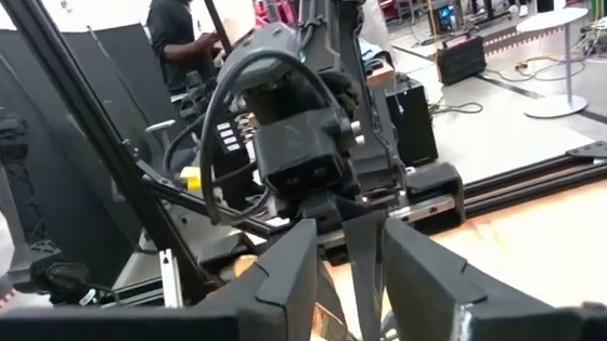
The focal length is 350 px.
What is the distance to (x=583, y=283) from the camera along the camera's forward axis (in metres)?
0.392

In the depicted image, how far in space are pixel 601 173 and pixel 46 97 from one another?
2.781 m

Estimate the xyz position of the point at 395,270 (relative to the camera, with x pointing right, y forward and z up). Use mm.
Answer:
(24, 89, -26)

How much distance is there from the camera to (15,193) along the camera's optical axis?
692 mm

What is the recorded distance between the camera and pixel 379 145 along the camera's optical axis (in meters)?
0.501

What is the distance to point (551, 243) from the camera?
18.16 inches

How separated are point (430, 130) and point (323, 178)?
8.026 ft

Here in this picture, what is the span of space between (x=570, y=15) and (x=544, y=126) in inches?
30.76

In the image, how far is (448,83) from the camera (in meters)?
4.170

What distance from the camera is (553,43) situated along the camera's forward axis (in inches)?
160.19

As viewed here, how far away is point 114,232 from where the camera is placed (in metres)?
2.712

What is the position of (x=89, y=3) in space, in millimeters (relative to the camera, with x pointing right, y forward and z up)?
(-2289, 3888, 1787)

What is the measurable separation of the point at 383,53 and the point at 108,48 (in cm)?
293.4

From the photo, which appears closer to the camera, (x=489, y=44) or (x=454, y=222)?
(x=454, y=222)

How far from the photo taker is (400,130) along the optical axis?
2.467 metres

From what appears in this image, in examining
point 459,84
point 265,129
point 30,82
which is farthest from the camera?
point 459,84

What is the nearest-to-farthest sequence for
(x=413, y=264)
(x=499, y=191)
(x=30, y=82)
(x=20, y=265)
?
(x=413, y=264) < (x=499, y=191) < (x=20, y=265) < (x=30, y=82)

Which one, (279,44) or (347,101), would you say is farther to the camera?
(347,101)

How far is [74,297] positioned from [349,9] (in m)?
0.693

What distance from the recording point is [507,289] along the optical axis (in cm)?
6.1

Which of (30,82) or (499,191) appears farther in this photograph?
(30,82)

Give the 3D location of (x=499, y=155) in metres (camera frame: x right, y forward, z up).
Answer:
(1.377, 2.437, 0.107)

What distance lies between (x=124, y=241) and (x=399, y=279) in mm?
3102
